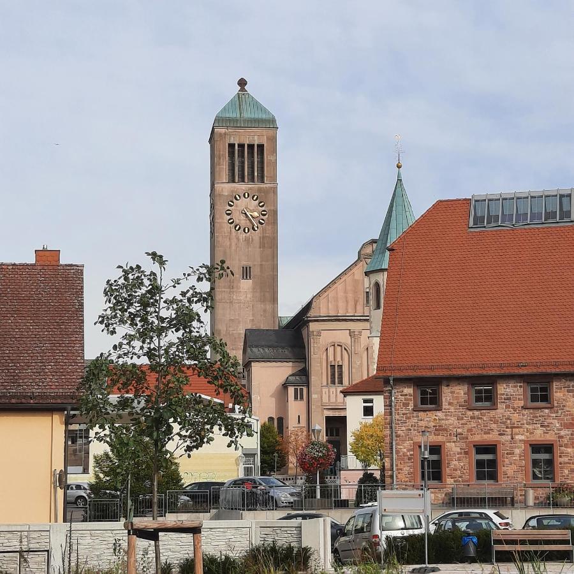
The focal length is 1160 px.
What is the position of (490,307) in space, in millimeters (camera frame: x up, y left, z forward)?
(-802, -7857, 44906)

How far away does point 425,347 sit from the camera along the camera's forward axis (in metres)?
43.6

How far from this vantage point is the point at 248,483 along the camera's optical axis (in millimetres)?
43938

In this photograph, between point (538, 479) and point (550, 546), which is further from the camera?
point (538, 479)

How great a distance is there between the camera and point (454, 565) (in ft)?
76.0

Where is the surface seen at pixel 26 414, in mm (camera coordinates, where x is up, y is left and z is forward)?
(-3028, 6199, 27625)

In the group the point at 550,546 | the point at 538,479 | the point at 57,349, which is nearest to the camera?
the point at 550,546

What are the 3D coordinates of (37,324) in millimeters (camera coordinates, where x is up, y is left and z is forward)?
(-972, 6382, 29750)

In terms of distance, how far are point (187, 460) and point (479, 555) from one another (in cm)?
3585

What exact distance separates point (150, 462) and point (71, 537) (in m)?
17.1

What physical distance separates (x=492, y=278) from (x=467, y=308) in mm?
1837

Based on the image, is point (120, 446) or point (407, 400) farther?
point (407, 400)

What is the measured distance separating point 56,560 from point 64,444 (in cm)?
628

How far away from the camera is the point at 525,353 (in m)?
42.7

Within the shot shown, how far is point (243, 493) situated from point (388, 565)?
23277mm

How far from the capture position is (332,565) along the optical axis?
2073 cm

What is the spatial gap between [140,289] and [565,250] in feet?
80.6

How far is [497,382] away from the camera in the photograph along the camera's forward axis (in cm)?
4256

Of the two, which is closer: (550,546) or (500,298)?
(550,546)

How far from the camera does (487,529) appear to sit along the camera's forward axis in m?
25.0

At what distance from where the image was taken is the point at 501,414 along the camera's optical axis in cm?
4212

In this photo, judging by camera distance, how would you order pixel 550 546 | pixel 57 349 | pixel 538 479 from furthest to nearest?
pixel 538 479 → pixel 57 349 → pixel 550 546

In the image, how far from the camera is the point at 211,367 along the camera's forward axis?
84.2 ft
